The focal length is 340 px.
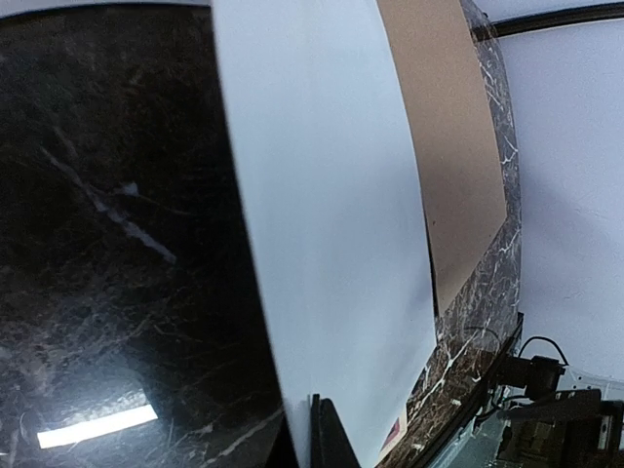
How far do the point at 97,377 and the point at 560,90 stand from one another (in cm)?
91.2

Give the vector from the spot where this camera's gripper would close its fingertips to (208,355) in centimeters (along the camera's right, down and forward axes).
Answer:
(-5.4, 1.1, 7.7)

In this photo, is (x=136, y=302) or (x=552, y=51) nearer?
(x=136, y=302)

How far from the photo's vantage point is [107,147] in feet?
0.429

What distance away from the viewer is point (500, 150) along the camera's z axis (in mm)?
515

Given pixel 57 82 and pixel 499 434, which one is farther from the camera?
pixel 499 434

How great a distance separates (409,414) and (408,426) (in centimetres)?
1.7

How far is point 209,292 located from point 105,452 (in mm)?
107

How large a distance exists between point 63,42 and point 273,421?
0.249 meters

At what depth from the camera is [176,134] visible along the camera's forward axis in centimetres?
15.3

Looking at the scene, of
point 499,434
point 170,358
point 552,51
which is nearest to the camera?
point 170,358

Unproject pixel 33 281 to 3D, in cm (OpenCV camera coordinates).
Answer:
(-11.6, 2.0, 11.0)

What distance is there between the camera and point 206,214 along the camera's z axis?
167 mm

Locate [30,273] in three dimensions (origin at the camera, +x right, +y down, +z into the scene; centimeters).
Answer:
(-11.6, 1.6, 10.9)

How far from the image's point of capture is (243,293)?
18.3 centimetres

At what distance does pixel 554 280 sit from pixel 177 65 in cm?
85.4

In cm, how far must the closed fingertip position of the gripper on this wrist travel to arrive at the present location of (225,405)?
10.6

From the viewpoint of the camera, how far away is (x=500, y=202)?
0.502 m

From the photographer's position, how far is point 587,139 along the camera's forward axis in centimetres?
54.0

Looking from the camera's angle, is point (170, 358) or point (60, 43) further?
point (170, 358)

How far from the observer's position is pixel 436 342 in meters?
0.350

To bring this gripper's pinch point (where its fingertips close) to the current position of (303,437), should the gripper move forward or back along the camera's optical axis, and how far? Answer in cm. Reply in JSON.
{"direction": "back", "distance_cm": 2.2}

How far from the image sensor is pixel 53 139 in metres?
0.113

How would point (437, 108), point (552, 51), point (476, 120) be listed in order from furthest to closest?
point (552, 51) → point (476, 120) → point (437, 108)

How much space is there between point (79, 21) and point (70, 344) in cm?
15.1

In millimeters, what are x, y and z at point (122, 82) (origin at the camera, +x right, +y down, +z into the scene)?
(-86, -73, 132)

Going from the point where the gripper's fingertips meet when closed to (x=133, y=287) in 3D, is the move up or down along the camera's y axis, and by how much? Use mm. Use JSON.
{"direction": "up", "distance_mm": 30}
